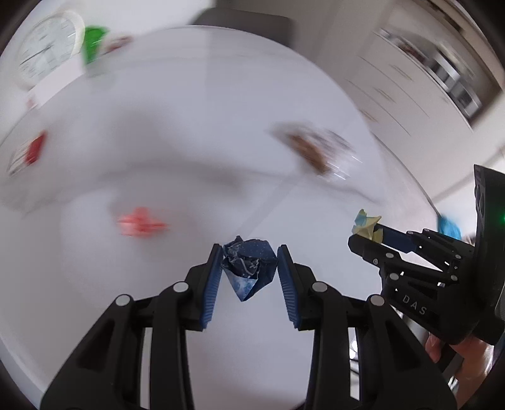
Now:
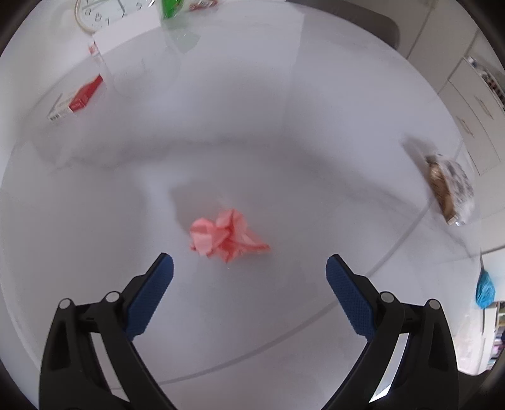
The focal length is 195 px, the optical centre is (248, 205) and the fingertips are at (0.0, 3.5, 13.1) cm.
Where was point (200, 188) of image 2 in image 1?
[123, 200]
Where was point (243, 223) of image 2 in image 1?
[150, 213]
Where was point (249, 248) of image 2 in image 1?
[155, 226]
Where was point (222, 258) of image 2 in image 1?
[139, 235]
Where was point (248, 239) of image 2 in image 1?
[154, 221]
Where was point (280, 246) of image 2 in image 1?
[176, 224]
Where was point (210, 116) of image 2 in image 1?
[124, 151]
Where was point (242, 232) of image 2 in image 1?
[150, 218]
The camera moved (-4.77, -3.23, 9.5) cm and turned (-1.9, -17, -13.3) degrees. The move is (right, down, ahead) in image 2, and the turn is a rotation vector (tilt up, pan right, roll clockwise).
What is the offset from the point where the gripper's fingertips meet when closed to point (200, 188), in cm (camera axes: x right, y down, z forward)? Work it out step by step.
Match in image 1: (123, 200)
Lens distortion: too large to triangulate
Depth ≈ 16.6 cm
Right of the camera = (x − centre x) × depth / focal length = (200 − 248) × 16.6 / 195 = -4.1 cm
Down from the camera = (y − centre y) × depth / focal length = (188 − 205) × 16.6 / 195 = -1.4 cm
Offset = (right, down, depth) − fingertips = (-4.1, -1.4, 16.6) − (0.0, 3.5, 13.1) = (-4.1, -4.9, 3.5) cm
Is that point where the fingertips would close? no
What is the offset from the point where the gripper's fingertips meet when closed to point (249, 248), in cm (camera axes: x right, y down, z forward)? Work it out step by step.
Match in image 1: (155, 226)
Lens distortion: small
With the camera's turn undone = (155, 226) rotated by (1.9, 17, 13.3) degrees = (217, 204)
Parallax in y = 204 − 248 = -44 px
Pixels from centre = 204 − 205 = -1 px
Depth = (focal length × move down − pixels from centre × move ahead) / parallax = (195 × (-3.23) − (-1) × 9.5) / (-44) = (-629.85 − (-9.5)) / (-44) = -620.35 / (-44) = 14.1 cm
Right of the camera = (x − centre x) × depth / focal length = (249 − 248) × 14.1 / 195 = 0.1 cm
Down from the camera = (y − centre y) × depth / focal length = (248 − 205) × 14.1 / 195 = 3.1 cm
Offset = (right, down, depth) − fingertips = (0.1, 3.1, 14.1) − (0.0, 3.5, 13.1) = (0.1, -0.4, 1.0) cm
Is that point where the fingertips would close? maybe
